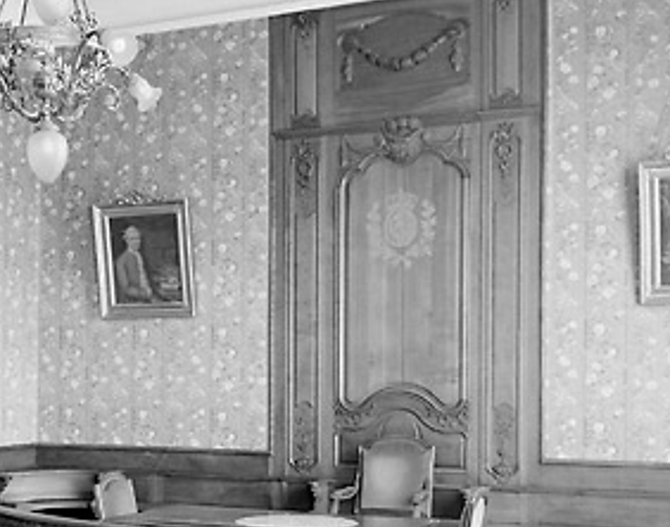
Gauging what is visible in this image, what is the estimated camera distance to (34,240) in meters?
9.67

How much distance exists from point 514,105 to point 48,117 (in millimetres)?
3831

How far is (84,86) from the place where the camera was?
5.48 m

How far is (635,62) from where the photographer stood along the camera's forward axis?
8147 millimetres

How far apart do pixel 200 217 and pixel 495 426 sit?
2.69 meters

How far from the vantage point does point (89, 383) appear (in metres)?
9.47

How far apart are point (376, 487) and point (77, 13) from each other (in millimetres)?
4043

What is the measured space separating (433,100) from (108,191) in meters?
2.67

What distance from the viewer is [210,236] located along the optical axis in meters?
9.17

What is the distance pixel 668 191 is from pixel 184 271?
3.48 m

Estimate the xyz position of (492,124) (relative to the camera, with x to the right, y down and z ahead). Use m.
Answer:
(1.05, -0.93, 8.44)

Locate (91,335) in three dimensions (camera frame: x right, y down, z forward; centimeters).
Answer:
(-191, 57, 949)

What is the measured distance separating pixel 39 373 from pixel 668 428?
477 centimetres

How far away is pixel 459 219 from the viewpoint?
8487 millimetres

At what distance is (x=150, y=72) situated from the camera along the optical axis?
30.9 feet

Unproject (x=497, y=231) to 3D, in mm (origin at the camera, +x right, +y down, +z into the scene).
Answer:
(1085, -213, 8405)

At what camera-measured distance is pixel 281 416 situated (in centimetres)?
885

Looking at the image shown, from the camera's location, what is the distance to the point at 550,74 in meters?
8.35
